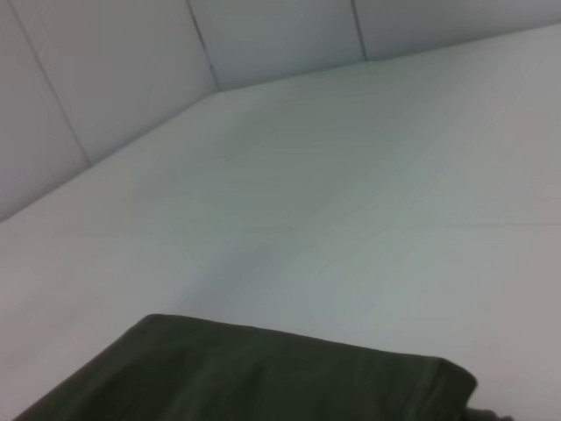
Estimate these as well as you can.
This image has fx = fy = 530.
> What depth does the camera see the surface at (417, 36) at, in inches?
36.9 in.
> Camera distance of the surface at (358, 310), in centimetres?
35.5 cm.
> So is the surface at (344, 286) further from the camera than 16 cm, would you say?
Yes.
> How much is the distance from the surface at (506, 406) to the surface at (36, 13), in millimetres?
938 mm.
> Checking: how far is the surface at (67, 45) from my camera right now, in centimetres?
95.0 cm.
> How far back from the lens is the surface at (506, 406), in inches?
10.0 in.
